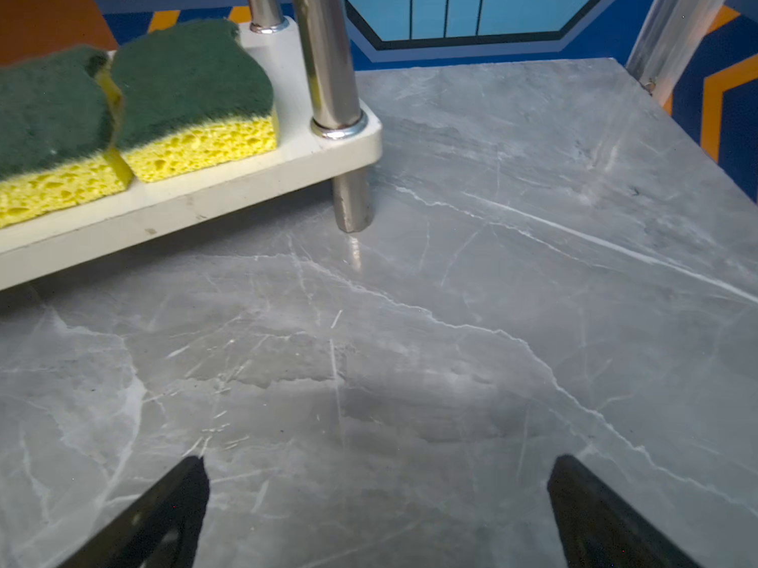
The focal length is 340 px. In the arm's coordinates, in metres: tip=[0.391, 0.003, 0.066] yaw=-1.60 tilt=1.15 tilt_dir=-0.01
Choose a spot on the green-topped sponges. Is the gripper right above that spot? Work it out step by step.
Green-topped sponges: pixel (189, 76)
Where the gripper would land: (392, 508)
Error right in the picture ~ -0.093 m
Error up in the picture ~ 0.151 m
Picture right, in the arm's axes = (cos(yaw), sin(yaw)) = (cos(-1.60), sin(-1.60)) = (-0.029, -1.000)
Picture up, in the arm's axes = (-sin(yaw), cos(yaw)) = (1.000, -0.029)
Move = error right * picture right + error up * picture up = -0.093 * (-0.029, -1.000) + 0.151 * (1.000, -0.029) = (0.154, 0.089) m
New position = tip + move = (0.391, 0.003) + (0.154, 0.089) = (0.545, 0.092) m
Distance to move = sqrt(0.154**2 + 0.089**2) = 0.178 m
Lined up (within 0.02 m)? 0.178 >= 0.02, so no
